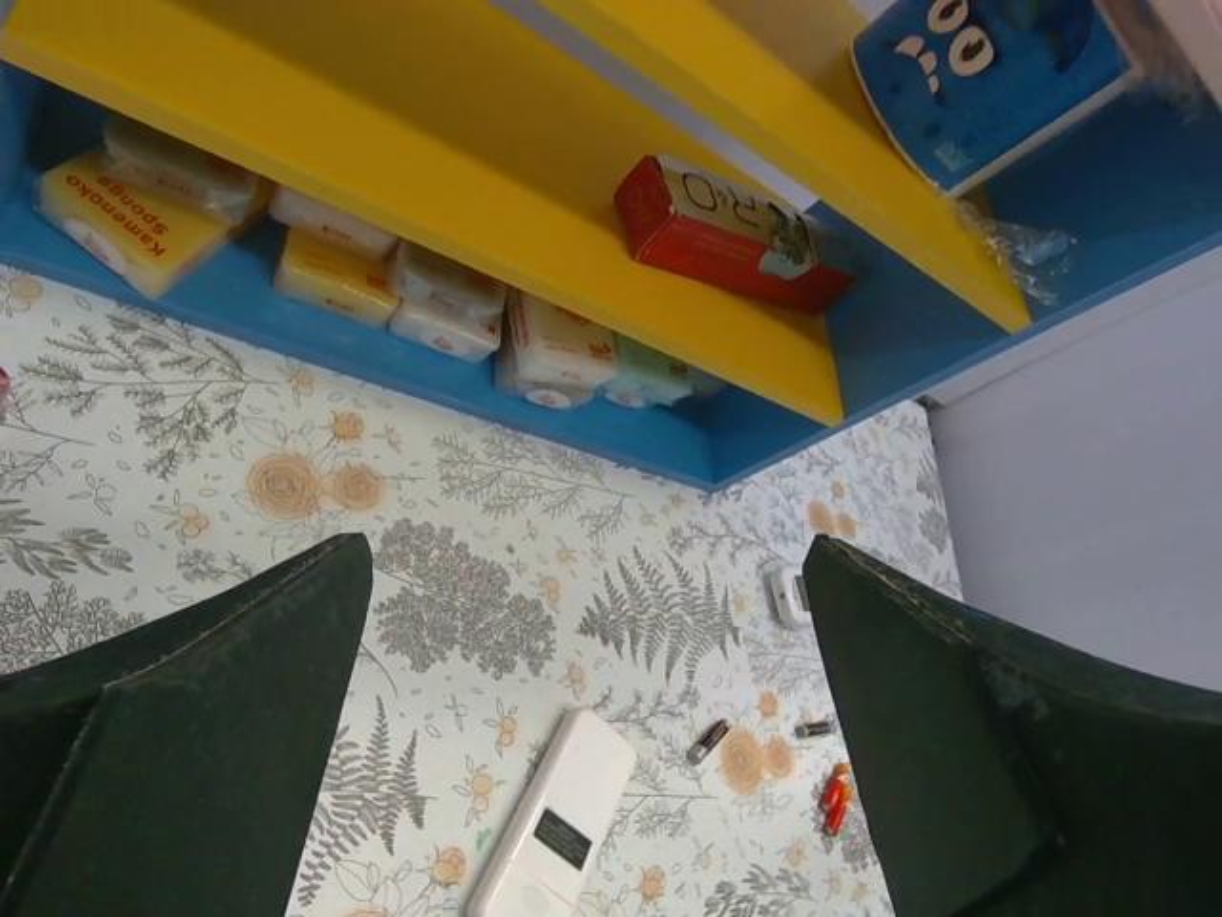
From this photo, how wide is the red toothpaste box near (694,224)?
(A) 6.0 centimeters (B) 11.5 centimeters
(A)

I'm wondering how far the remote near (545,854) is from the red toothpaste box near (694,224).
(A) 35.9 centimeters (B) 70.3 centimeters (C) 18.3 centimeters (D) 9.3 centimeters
(A)

